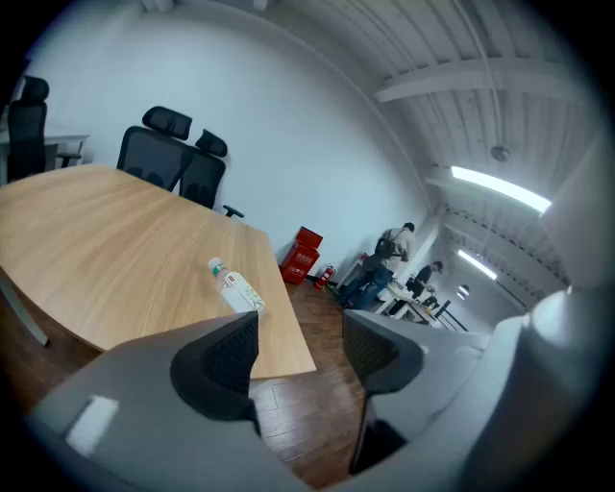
The z-distance from the camera to the surface at <242, 300> is 0.275 metres.
The range from the camera to the surface at <233, 229> is 0.641 metres.
The camera's distance to the bottle at <236, 285> comes out to 0.289 metres.
From the viewpoint of this photo, the surface at <203, 286> is 0.280 metres away.
The distance between the lens and the surface at <328, 178> is 1.464 metres.
Measured from the camera, the surface at <339, 341> is 1.304 metres away.
Of the surface at <375, 240> and the surface at <410, 138>, the one with the larger depth is the surface at <375, 240>.
